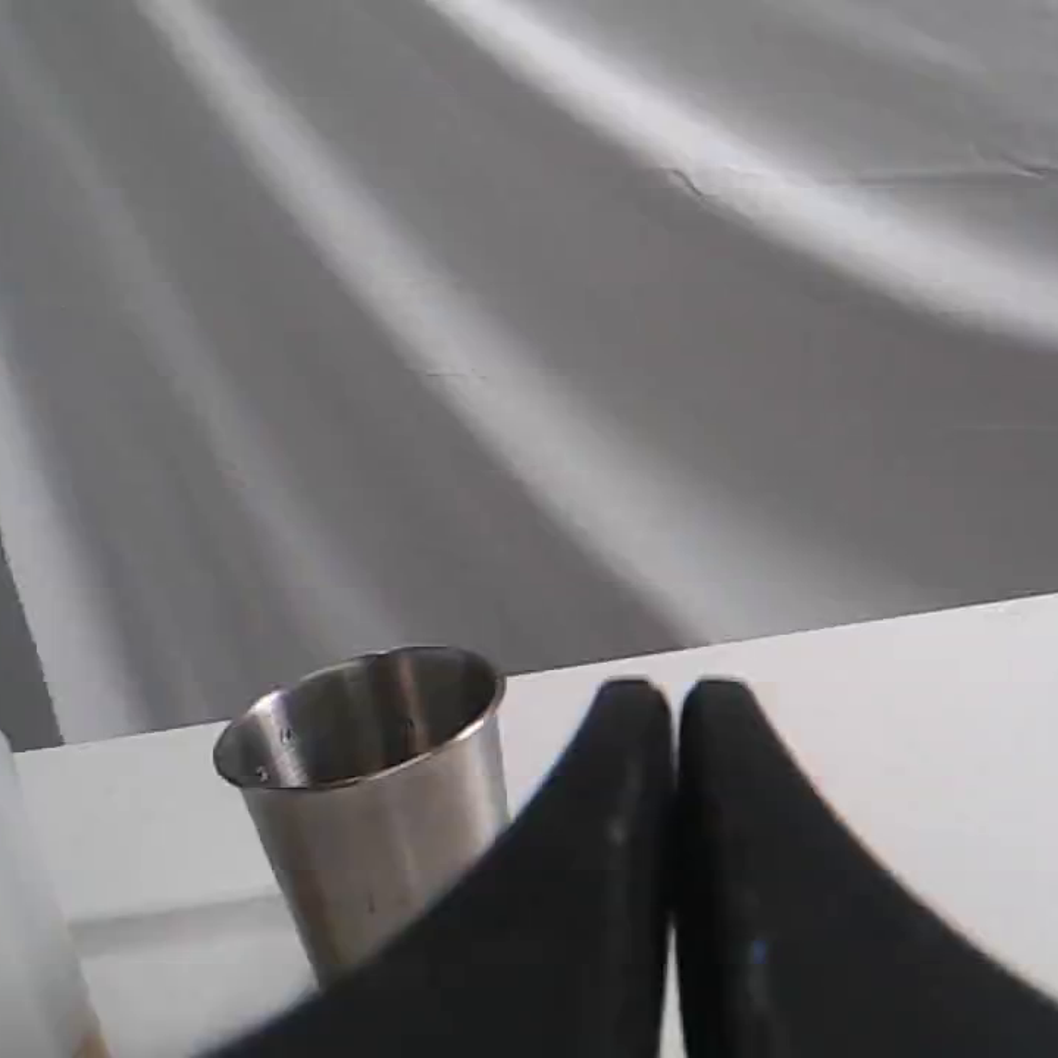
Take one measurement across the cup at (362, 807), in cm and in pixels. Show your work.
True size ≈ 7.4 cm
Opposite edges: (267, 853), (500, 741)
Apparent size = sqrt((500 - 267)^2 + (853 - 741)^2) = 259 px
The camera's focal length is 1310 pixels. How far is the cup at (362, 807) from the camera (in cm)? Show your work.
Distance = focal length * true size / apparent size = 1310 * 7.4 / 259 = 37.4 cm
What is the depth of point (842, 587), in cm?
115.7
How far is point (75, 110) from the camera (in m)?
0.90
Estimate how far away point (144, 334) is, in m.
0.97
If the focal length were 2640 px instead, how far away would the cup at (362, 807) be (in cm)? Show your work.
Distance = focal length * true size / apparent size = 2640 * 7.4 / 259 = 75.4 cm
